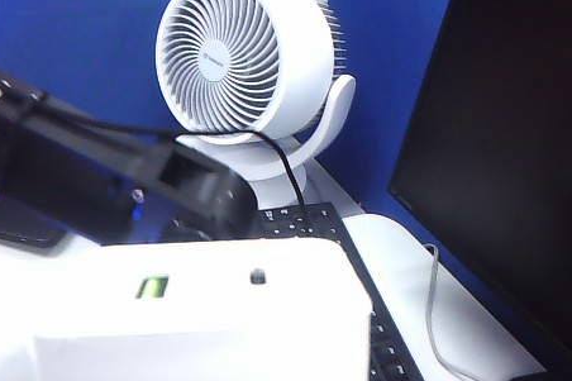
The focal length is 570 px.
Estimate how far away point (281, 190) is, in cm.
78.7
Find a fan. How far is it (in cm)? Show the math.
Position in the image: (251, 53)
Endpoints: (171, 1), (335, 137)
Size in the image = sqrt((335 - 171)^2 + (137 - 1)^2) = 213 px
True size ≈ 25.6 cm
Depth = focal length * true size / size in the image = 570 * 25.6 / 213 = 68.5 cm
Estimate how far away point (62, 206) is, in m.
0.285
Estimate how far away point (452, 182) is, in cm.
51.2
